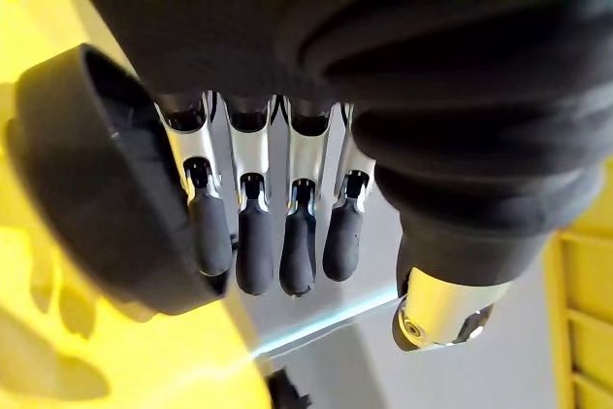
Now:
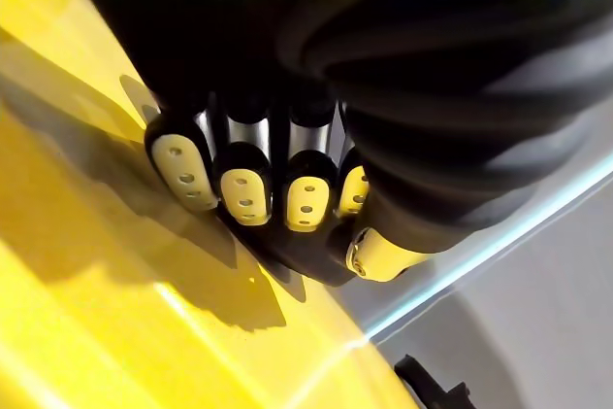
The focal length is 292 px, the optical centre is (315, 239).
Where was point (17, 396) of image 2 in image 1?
out of view
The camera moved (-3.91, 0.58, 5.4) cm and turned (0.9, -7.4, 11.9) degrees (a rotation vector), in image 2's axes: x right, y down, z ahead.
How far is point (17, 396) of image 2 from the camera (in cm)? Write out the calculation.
Same point in image 1: out of view, so can't triangulate
Depth by eye ≈ 7.1 cm
